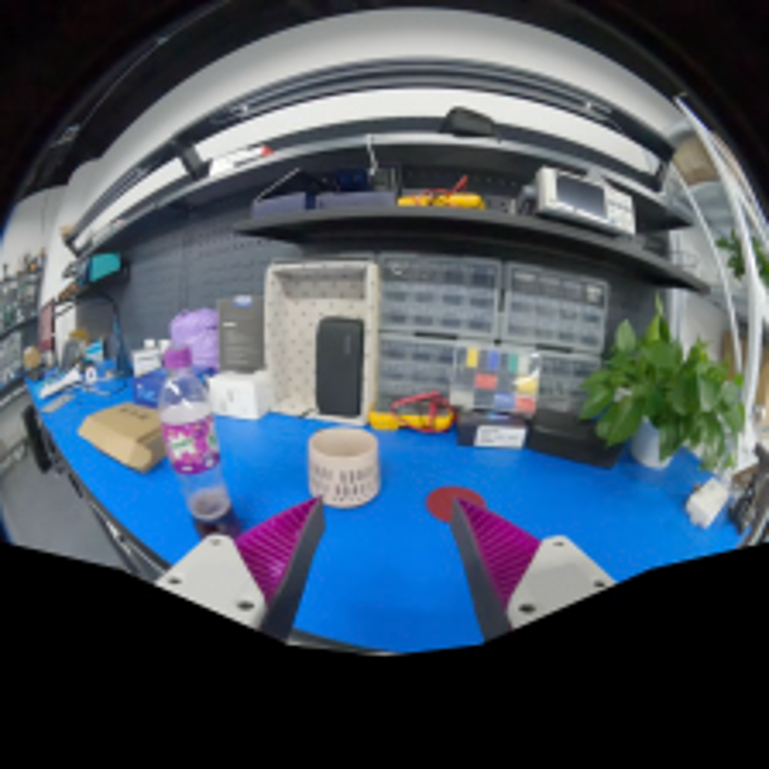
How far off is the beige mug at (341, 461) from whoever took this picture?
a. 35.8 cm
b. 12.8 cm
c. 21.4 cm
a
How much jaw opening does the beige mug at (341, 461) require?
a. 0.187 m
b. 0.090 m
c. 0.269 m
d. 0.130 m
b
